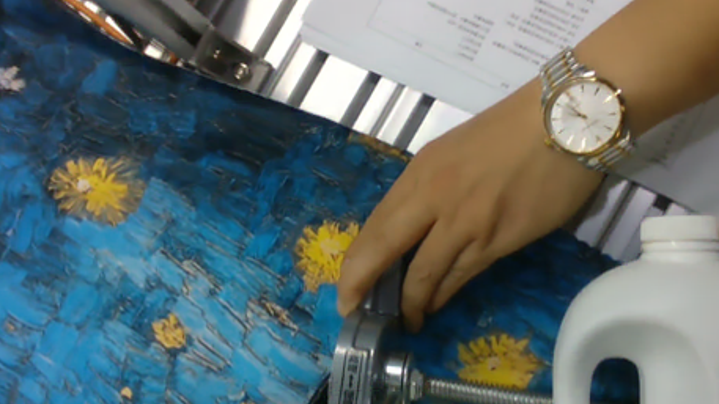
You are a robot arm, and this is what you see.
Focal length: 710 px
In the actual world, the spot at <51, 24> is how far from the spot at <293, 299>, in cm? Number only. 26.5
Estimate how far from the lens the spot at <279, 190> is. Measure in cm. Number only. 47.2
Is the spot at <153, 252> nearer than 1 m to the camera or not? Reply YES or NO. YES.
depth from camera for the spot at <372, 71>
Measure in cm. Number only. 47.2
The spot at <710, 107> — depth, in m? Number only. 0.425
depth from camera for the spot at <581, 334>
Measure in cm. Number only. 33.3
